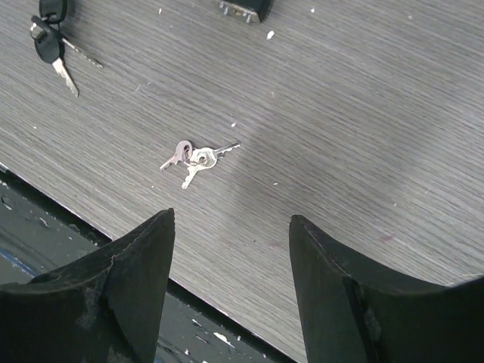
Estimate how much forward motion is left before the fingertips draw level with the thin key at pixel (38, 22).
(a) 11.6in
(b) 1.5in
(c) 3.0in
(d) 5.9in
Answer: d
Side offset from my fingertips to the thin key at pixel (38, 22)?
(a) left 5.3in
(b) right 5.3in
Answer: a
